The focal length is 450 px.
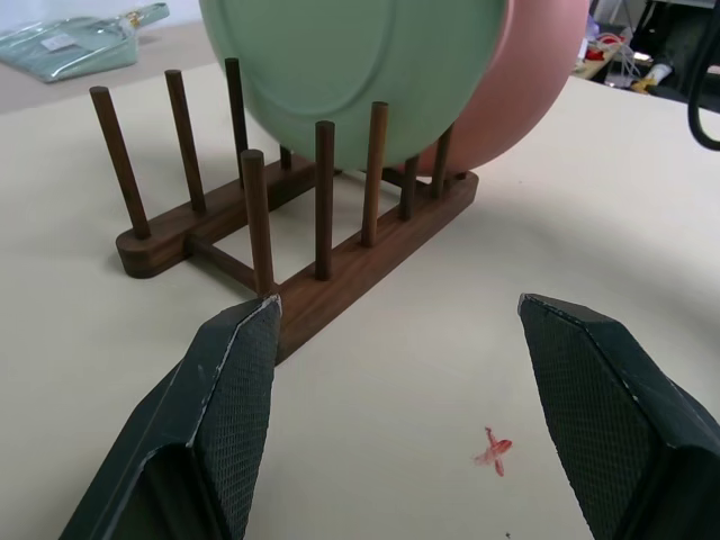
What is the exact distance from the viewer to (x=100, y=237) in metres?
0.262

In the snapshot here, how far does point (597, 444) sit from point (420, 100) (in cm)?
17.0

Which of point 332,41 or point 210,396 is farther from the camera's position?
point 332,41

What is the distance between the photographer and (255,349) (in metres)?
0.085

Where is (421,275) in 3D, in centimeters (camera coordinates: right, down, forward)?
(3.6, 0.2, 25.6)

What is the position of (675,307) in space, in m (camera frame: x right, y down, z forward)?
(0.178, 0.020, 0.248)

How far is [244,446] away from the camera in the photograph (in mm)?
74

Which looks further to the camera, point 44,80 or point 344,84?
point 44,80

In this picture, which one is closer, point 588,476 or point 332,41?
point 588,476

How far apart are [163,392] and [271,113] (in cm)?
22.1

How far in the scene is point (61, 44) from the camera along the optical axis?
51.4cm

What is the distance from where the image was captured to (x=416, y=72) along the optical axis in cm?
19.5

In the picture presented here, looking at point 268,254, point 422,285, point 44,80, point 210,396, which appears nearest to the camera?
point 210,396

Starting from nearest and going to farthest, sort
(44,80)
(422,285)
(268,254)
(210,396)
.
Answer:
1. (210,396)
2. (268,254)
3. (422,285)
4. (44,80)

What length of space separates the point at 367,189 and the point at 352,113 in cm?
3.9

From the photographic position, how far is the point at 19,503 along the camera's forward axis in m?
0.146

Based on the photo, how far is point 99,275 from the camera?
0.774 feet

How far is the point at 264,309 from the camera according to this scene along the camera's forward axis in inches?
3.71

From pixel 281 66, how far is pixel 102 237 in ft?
0.474

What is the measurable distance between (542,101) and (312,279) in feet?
0.555

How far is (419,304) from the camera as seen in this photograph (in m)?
0.237

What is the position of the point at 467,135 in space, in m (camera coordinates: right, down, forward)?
(0.066, -0.084, 0.270)
